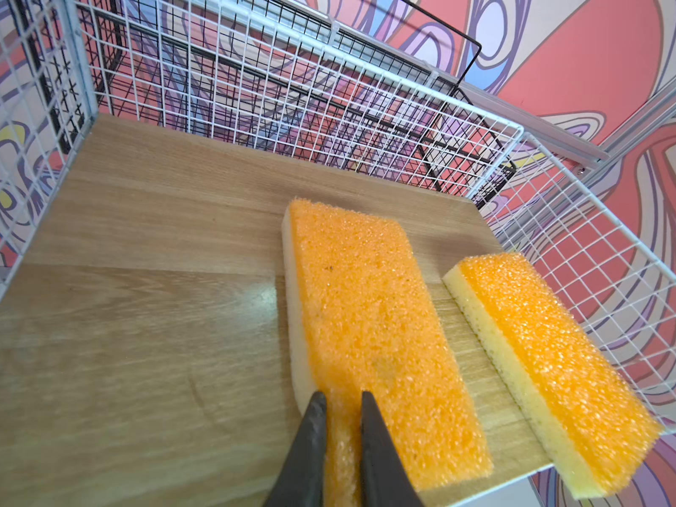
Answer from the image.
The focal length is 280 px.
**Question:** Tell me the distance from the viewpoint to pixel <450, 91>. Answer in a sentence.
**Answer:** Seen from the camera, pixel <450, 91> lies at a depth of 36.0 centimeters.

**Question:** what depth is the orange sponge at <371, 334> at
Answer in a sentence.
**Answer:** The depth of the orange sponge at <371, 334> is 11.4 centimeters.

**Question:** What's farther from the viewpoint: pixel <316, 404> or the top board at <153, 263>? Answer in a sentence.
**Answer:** In this photo, of pixel <316, 404> and the top board at <153, 263>, the more distant one is the top board at <153, 263>.

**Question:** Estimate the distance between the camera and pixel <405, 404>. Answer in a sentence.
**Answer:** From where the picture was taken, pixel <405, 404> is about 10.3 centimeters away.

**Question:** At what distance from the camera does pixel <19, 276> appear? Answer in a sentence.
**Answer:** The depth at pixel <19, 276> is 9.8 centimeters.

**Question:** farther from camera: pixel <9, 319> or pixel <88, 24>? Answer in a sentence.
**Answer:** Ranking pixel <9, 319> and pixel <88, 24> by depth, the farther comes out as pixel <88, 24>.

